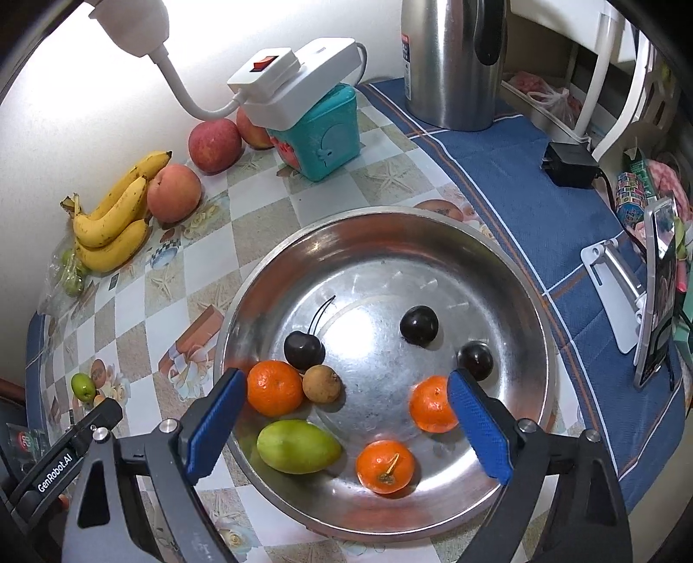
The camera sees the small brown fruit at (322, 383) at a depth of 16 cm.
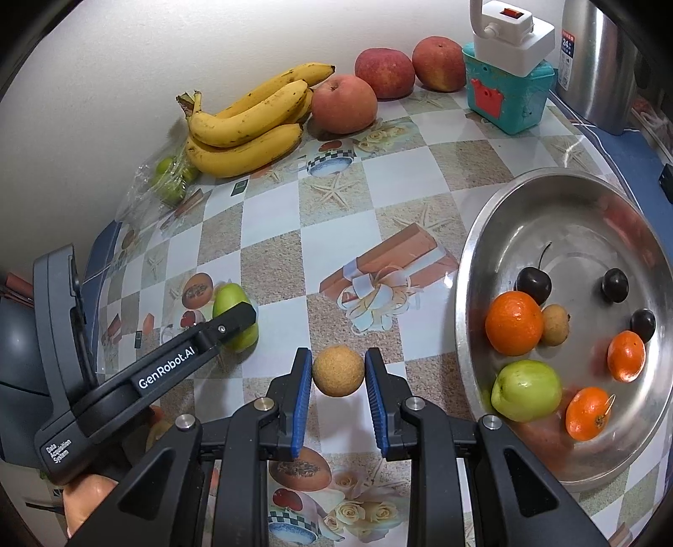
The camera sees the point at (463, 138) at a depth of 20 cm.
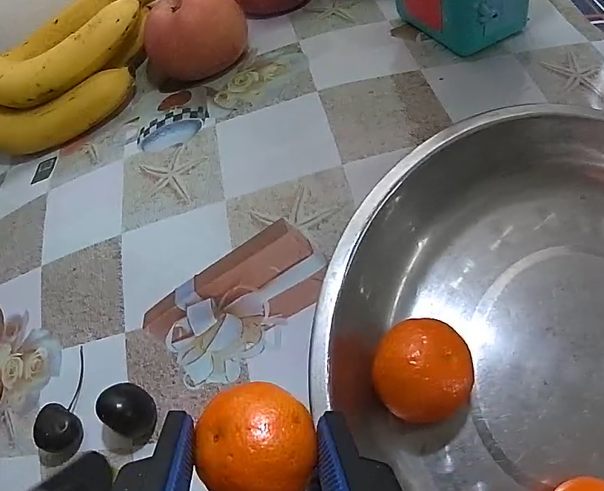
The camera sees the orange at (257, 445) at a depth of 10 cm.
